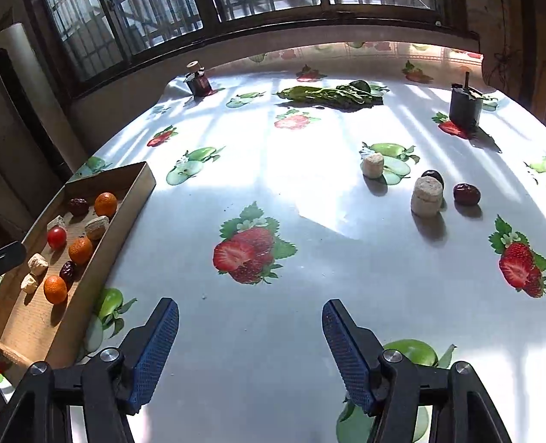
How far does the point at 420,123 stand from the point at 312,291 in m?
0.32

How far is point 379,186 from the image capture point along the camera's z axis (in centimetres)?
26.1

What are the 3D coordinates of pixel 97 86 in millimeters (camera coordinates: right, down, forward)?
(-1181, -965, 1347)

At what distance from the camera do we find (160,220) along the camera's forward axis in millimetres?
288

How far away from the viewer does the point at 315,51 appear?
0.56 m

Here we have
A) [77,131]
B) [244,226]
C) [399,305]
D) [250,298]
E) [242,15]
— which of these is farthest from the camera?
[77,131]

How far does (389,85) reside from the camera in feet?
1.54

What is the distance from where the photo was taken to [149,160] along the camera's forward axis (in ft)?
1.35

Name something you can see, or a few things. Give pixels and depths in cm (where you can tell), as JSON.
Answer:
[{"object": "small dark jar", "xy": [199, 82], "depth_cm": 61.2}, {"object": "tray", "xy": [111, 236], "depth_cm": 24.7}, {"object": "black cup", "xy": [464, 107]}]

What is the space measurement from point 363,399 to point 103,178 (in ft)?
1.39

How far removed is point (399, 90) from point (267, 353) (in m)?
0.52

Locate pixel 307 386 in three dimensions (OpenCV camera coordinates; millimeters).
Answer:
(24, 104, 143)

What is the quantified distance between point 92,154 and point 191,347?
7.493 feet

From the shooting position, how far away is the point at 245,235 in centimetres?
24.6

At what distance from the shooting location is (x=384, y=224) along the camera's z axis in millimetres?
225

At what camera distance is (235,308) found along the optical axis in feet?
0.64

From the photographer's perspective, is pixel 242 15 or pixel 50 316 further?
pixel 242 15

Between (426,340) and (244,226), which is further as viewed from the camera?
(244,226)
